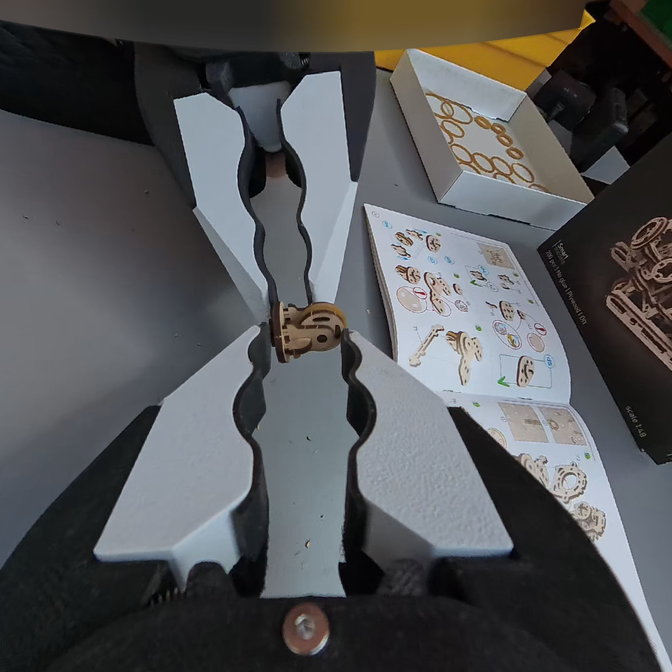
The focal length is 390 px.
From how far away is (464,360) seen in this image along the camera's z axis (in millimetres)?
249

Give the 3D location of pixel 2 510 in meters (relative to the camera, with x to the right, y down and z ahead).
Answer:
(-0.120, 0.063, 0.128)

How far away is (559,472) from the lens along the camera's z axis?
0.237 meters

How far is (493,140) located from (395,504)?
19.43 inches

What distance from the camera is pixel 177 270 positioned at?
210mm

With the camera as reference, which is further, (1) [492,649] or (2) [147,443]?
(2) [147,443]

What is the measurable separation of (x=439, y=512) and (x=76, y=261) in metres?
0.203

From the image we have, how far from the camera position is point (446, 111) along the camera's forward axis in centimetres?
45.0

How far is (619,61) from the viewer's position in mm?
1978

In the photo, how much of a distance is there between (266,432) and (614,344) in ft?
0.909

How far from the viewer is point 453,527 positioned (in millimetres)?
66

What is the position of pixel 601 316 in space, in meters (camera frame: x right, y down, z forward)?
(0.206, -0.014, 0.319)

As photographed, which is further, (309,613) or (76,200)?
(76,200)

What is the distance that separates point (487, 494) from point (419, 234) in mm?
264

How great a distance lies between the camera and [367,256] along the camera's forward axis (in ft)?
0.912

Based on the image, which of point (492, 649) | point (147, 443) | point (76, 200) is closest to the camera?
point (492, 649)

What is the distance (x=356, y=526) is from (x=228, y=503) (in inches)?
1.03

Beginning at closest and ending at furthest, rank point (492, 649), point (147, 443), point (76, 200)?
1. point (492, 649)
2. point (147, 443)
3. point (76, 200)

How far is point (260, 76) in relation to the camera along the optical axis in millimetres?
166

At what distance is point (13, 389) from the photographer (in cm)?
14.9

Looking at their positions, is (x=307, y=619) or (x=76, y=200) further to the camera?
(x=76, y=200)

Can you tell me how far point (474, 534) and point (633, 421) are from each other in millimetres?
297

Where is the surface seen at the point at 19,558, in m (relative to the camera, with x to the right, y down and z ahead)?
(-0.051, 0.036, 0.057)
